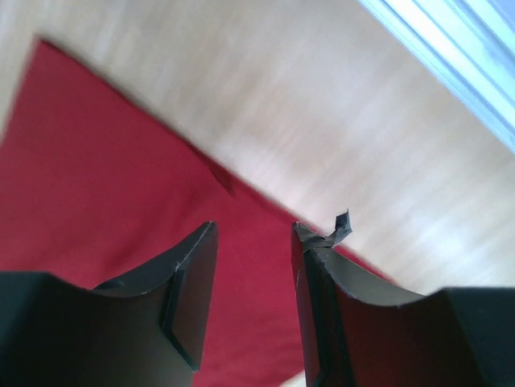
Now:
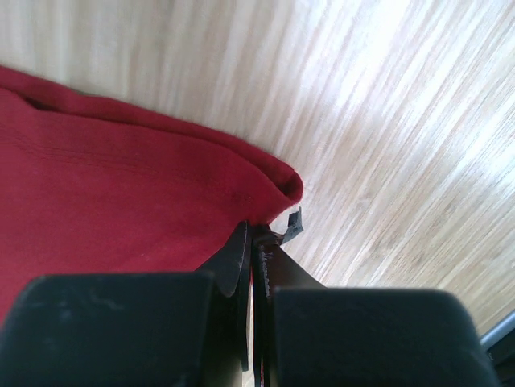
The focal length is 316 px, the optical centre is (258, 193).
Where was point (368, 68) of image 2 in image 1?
[466, 261]
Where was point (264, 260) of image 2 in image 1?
on the gripper
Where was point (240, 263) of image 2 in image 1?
on the gripper
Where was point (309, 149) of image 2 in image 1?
[424, 283]
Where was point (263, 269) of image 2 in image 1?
on the gripper
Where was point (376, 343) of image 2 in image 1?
on the gripper
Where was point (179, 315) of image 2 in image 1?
on the gripper
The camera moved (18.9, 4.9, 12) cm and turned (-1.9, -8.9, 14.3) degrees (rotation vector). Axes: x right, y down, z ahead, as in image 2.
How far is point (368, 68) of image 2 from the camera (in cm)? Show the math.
Same point in image 1: (466, 261)
Lens distortion: small
With the camera's turn undone = (466, 261) rotated by (1.9, 8.9, -14.3) degrees = (555, 192)
Disparity in x = 555 - 368 = 187 px
Pixels from centre = 555 - 258 = 297 px
Depth = (focal length · move right - pixels from centre · move ahead) / disparity = (316 · 18.9 - 297 · 12) / 187 = (5972.4 - 3564) / 187 = 2408.4 / 187 = 12.9 cm
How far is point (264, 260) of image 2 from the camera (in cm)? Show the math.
Same point in image 1: it moves with the camera, so can't triangulate
Depth by eye ≈ 9.8 cm
